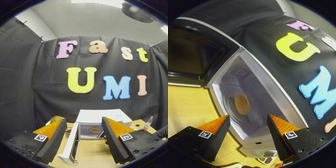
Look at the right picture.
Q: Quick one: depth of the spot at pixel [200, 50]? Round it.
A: Around 14 cm.
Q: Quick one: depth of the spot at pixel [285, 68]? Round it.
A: Around 45 cm.
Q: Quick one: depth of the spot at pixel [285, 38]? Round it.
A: Around 46 cm.
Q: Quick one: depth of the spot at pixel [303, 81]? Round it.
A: Around 39 cm.
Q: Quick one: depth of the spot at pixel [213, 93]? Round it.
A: Around 26 cm.
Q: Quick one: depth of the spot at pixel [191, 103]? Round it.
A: Around 19 cm.
